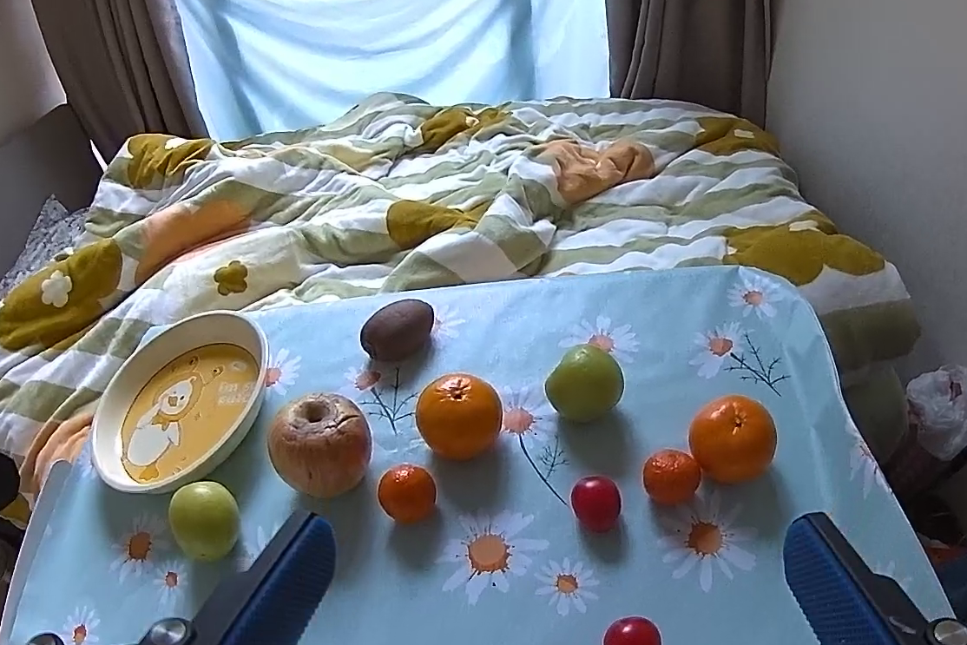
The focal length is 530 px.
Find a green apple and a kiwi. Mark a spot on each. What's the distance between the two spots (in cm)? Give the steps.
Green apple: pixel (204, 520), depth ≈ 28.6 cm
Kiwi: pixel (397, 329), depth ≈ 41.5 cm
Difference in the image plane ≈ 16.8 cm
Depth difference = 41.5 - 28.6 = 12.9 cm
Distance = sqrt(difference in the image plane^2 + depth difference^2) = sqrt(16.8^2 + 12.9^2) = 21.2 cm
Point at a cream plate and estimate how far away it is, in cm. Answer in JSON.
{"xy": [113, 401], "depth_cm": 37.9}
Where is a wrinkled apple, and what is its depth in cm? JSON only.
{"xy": [319, 444], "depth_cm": 30.6}
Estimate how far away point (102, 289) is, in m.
0.757
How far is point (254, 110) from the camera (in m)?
1.394
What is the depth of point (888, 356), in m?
0.594
